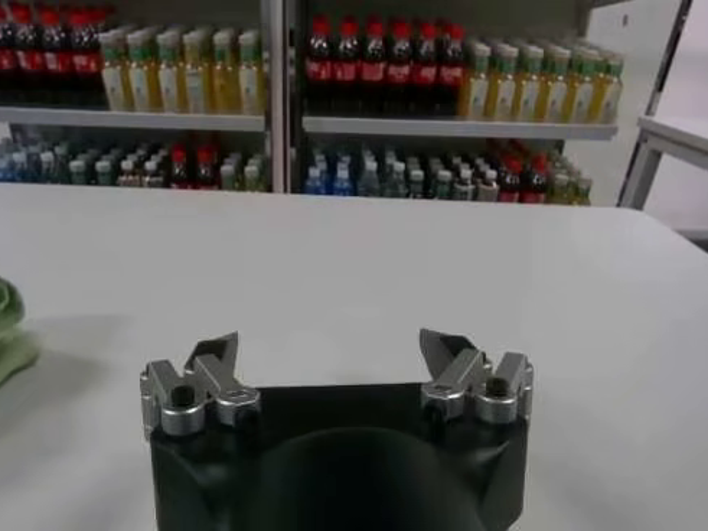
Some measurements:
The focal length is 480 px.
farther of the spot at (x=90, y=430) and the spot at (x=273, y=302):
spot at (x=273, y=302)
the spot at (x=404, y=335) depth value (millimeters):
341
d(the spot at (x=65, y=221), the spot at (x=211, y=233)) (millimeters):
151
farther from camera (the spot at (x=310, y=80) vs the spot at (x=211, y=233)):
spot at (x=310, y=80)
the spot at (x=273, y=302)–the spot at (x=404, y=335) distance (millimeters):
104
